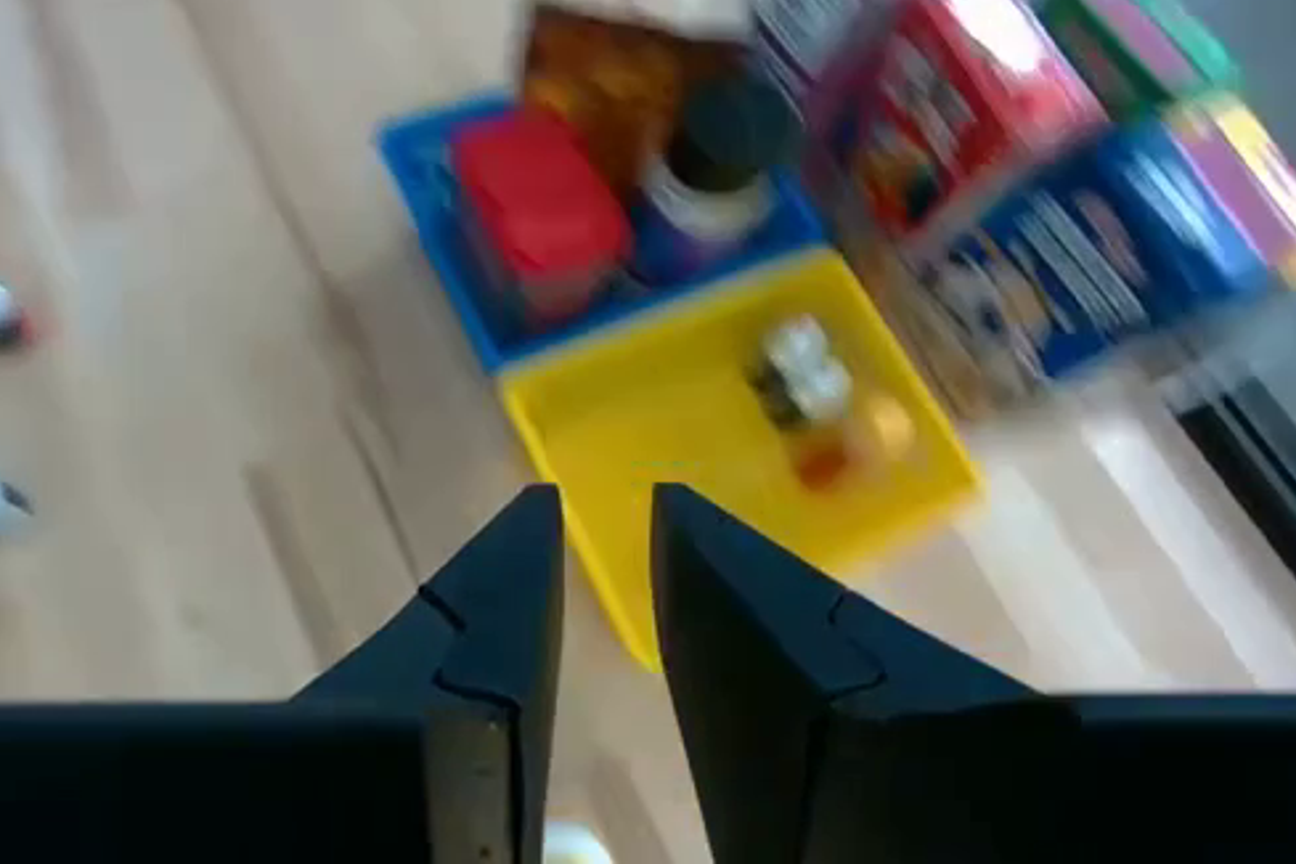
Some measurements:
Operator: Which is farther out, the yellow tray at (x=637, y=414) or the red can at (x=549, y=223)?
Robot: The yellow tray.
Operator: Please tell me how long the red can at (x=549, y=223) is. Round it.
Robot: 7 cm.
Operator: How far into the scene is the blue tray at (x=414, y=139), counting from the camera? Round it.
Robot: 34 cm.
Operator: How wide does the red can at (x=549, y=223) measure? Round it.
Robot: 5 cm.
